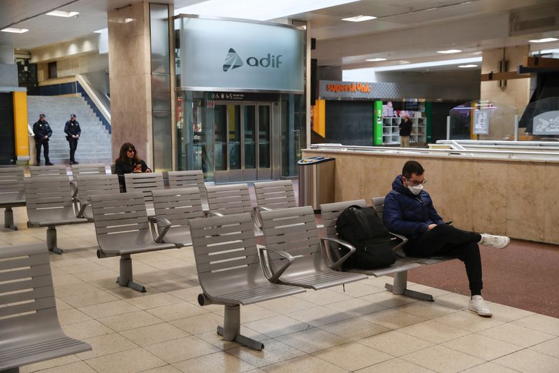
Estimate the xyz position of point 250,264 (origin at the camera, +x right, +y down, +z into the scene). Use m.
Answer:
(-0.23, 0.63, 4.98)

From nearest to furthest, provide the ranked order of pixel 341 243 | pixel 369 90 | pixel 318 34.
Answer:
pixel 341 243 → pixel 318 34 → pixel 369 90

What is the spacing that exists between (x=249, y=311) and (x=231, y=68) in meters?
11.6

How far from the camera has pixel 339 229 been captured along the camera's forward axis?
215 inches

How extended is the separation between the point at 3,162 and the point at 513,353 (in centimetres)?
2204

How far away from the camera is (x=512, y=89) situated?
74.2ft

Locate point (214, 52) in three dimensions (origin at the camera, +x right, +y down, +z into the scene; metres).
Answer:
(-1.66, -3.45, 16.03)

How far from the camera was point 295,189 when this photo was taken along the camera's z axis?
15.6 metres

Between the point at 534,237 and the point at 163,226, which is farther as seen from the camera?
the point at 534,237

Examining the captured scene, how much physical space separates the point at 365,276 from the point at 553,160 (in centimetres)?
449

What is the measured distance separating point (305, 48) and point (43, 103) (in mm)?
14548

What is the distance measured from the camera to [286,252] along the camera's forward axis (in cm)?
486

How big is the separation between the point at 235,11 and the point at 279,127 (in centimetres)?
363

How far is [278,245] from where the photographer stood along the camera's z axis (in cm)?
508

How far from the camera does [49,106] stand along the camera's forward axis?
27.3 metres

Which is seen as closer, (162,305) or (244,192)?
(162,305)

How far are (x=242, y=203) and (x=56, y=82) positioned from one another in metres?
28.0

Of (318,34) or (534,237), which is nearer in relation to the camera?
(534,237)

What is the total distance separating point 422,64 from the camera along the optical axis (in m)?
30.8

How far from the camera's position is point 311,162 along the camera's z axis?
11328 mm

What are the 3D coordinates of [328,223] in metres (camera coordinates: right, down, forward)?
(0.43, 0.32, 5.47)

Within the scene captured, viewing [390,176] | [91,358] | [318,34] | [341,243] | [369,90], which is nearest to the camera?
[91,358]

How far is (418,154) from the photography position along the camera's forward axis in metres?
10.1
